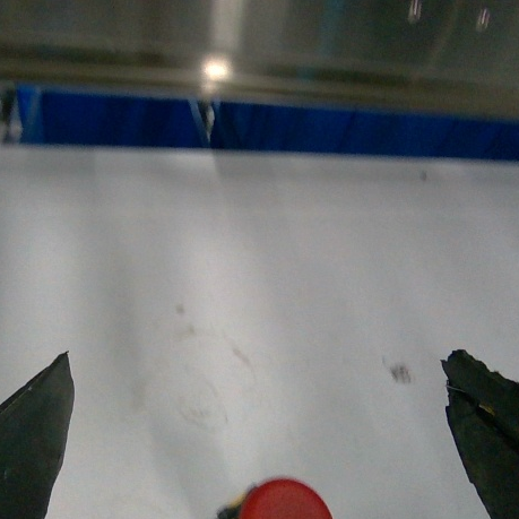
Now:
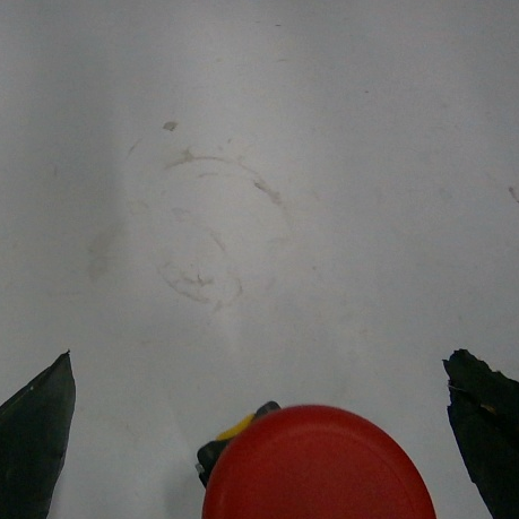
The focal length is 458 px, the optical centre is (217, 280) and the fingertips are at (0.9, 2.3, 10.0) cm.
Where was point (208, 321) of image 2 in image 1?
[206, 439]
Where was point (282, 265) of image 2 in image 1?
[251, 403]
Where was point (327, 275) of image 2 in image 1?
[278, 410]
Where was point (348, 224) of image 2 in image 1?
[290, 379]
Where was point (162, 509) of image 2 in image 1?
out of view
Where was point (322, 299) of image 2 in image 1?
[276, 426]
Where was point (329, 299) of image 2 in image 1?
[280, 426]
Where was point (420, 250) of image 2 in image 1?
[332, 396]
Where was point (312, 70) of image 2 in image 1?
[265, 280]
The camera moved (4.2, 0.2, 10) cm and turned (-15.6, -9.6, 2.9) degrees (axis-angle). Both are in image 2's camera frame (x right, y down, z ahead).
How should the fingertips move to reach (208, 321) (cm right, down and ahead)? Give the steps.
In image 1: (206, 439)
Lens distortion: small
Corrected for the turn = (206, 439) rotated by (15.6, 9.6, -2.9) degrees = (287, 308)
Disparity in x = 287 - 208 = 79 px
Pixels from centre = 287 - 217 = 70 px
Depth = (focal length * move right - pixels from centre * move ahead) / disparity = (458 * 4.2 - 70 * 10) / 79 = (1923.6 - 700) / 79 = 1223.6 / 79 = 15.5 cm
Right of the camera = (x - centre x) * depth / focal length = (208 - 217) * 15.5 / 458 = -0.3 cm
Down from the camera = (y - centre y) * depth / focal length = (321 - 280) * 15.5 / 458 = 1.4 cm
Offset = (right, down, depth) - fingertips = (-0.3, 1.4, 15.5) - (0.9, 2.3, 10.0) = (-1.2, -0.9, 5.5) cm
Would the fingertips close on that exact spot? no
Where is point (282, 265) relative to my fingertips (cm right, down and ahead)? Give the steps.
In image 1: (251, 403)
Lens distortion: small
Corrected for the turn = (251, 403) rotated by (15.6, 9.6, -2.9) degrees = (331, 273)
Disparity in x = 331 - 282 = 49 px
Pixels from centre = 331 - 217 = 114 px
Depth = (focal length * move right - pixels from centre * move ahead) / disparity = (458 * 4.2 - 114 * 10) / 49 = (1923.6 - 1140) / 49 = 783.6 / 49 = 16.0 cm
Right of the camera = (x - centre x) * depth / focal length = (282 - 217) * 16.0 / 458 = 2.3 cm
Down from the camera = (y - centre y) * depth / focal length = (265 - 280) * 16.0 / 458 = -0.5 cm
Offset = (right, down, depth) - fingertips = (2.3, -0.5, 16.0) - (0.9, 2.3, 10.0) = (1.4, -2.8, 6.0) cm
Would the fingertips close on that exact spot? no
